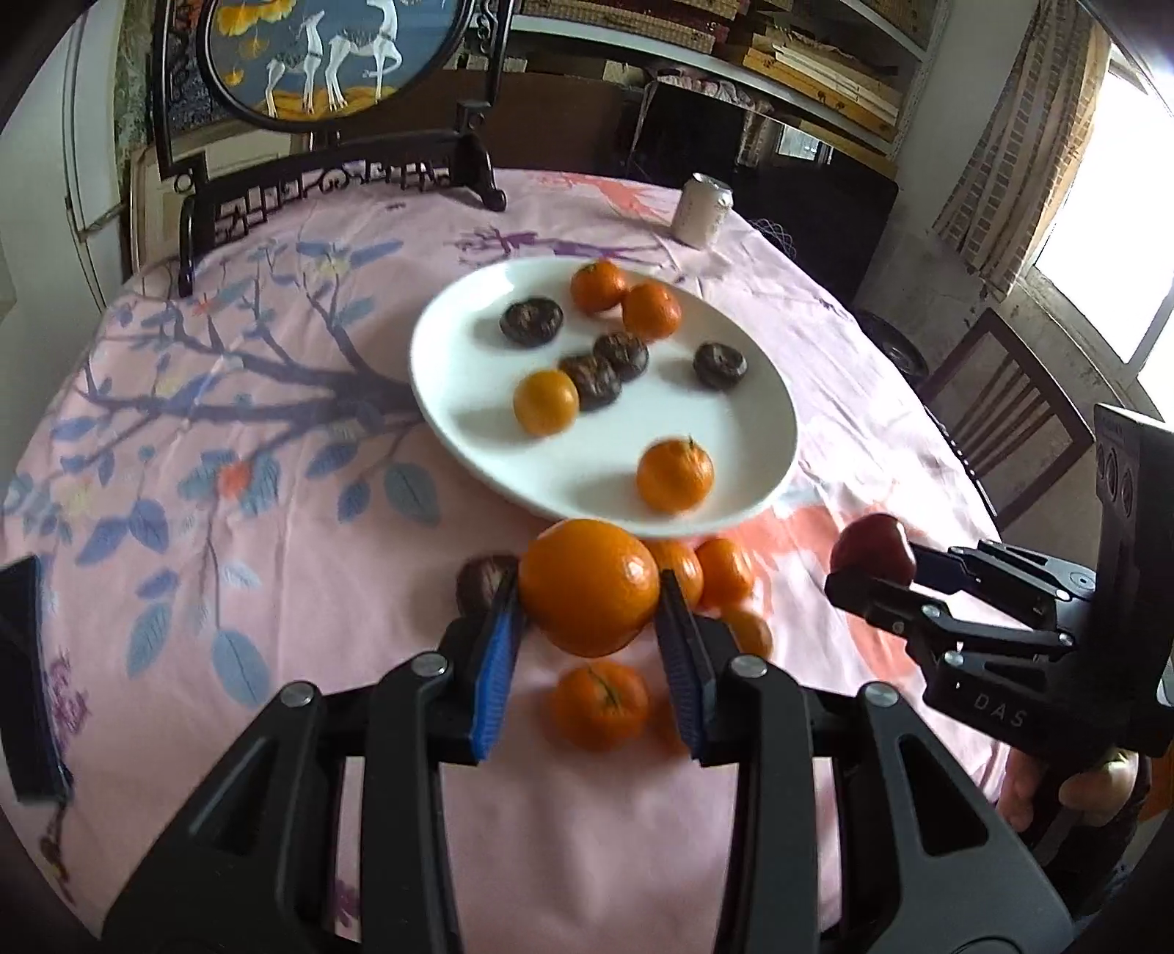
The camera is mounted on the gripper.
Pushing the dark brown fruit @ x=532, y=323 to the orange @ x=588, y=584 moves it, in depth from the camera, closer
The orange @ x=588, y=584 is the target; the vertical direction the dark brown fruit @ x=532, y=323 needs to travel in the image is down.
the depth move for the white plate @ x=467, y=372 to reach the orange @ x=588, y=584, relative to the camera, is closer
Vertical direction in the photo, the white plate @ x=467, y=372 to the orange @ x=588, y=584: down.
